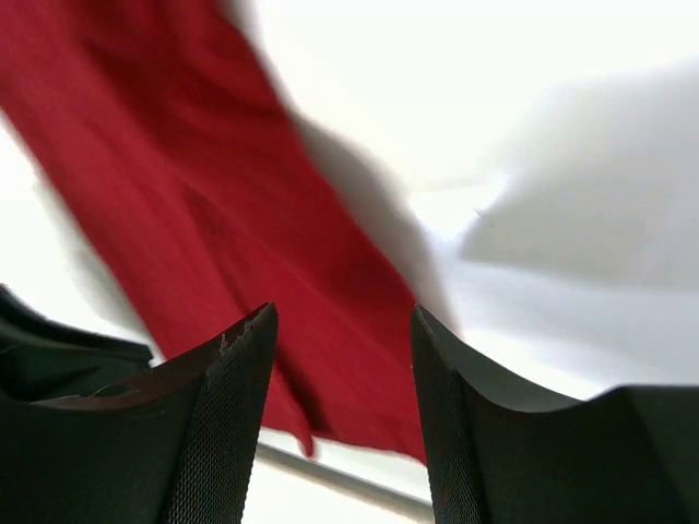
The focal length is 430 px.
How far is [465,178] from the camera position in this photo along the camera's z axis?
13.9 centimetres

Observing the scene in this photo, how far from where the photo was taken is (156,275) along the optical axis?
0.273 meters

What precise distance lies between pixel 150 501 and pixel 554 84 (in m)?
0.128

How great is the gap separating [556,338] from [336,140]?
0.354 ft

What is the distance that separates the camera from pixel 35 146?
0.271 m

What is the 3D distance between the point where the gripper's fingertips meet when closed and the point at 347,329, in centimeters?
5.4

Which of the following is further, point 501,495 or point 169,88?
point 169,88

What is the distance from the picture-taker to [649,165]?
0.112 m

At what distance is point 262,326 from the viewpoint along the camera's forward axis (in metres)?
0.127

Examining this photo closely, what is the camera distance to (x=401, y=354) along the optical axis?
191 millimetres

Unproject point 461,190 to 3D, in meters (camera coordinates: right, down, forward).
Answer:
(0.034, -0.023, 0.143)

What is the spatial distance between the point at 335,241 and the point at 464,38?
89 mm

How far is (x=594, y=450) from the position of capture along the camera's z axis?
0.038 m

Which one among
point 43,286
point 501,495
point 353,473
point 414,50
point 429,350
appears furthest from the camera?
point 43,286

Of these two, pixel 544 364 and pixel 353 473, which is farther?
pixel 353 473

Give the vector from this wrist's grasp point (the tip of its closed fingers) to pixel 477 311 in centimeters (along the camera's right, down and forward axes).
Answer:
(5.2, 0.1, 1.7)

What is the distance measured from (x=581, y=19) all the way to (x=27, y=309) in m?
0.379

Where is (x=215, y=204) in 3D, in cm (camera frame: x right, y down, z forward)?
(-6.6, -2.5, 19.6)

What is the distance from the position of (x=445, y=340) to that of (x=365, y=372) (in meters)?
0.111

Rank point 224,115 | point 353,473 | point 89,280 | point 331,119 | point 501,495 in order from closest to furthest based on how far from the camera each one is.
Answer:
1. point 501,495
2. point 331,119
3. point 224,115
4. point 353,473
5. point 89,280

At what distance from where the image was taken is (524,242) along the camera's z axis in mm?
141

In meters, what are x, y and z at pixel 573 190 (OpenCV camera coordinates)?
(0.063, -0.020, 0.125)

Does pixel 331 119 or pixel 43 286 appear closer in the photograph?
pixel 331 119

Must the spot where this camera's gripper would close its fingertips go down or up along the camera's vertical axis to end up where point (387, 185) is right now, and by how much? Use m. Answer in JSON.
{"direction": "up", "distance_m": 0.046}

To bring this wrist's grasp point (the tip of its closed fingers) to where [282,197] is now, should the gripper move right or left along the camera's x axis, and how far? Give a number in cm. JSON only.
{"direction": "left", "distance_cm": 2.6}

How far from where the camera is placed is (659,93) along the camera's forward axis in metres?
0.103
